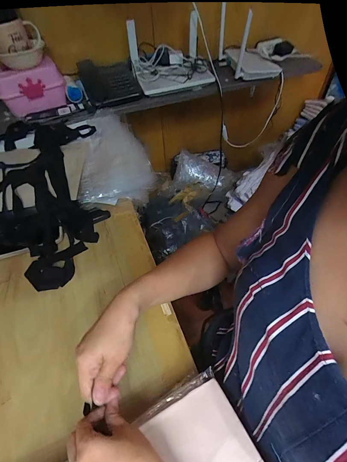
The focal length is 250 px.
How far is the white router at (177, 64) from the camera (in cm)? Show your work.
Edge pixels: (131, 62), (207, 62)
Real size ≈ 23.2 cm
Size in pixels = 207 − 131 = 76 px
Depth = focal length × real size / size in pixels = 250 × 23.2 / 76 = 76.3 cm
